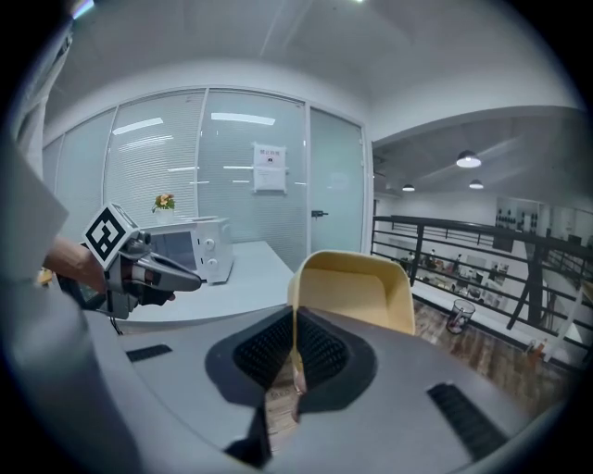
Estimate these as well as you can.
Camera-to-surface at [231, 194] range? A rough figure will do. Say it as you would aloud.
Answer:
one hundred nineteen centimetres
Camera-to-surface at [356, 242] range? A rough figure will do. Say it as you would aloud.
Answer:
one hundred ninety-three centimetres
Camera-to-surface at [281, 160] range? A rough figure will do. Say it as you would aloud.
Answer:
one hundred thirty-one centimetres
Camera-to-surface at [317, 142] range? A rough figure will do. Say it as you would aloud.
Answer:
one hundred forty-five centimetres
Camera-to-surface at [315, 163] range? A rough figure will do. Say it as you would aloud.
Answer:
one hundred forty-eight centimetres
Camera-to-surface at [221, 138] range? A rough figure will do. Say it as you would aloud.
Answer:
one hundred six centimetres
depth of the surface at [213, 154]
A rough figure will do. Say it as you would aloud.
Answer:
one hundred six centimetres
